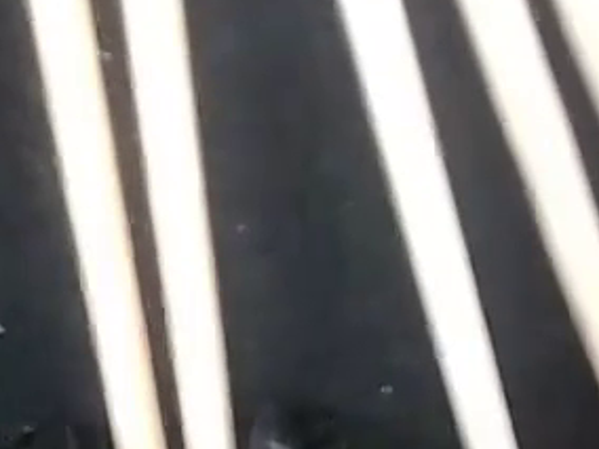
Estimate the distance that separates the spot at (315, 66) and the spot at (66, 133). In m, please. 0.028 metres
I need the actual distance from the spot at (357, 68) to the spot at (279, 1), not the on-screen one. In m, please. 0.011 metres
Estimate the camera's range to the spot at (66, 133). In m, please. 0.104 metres
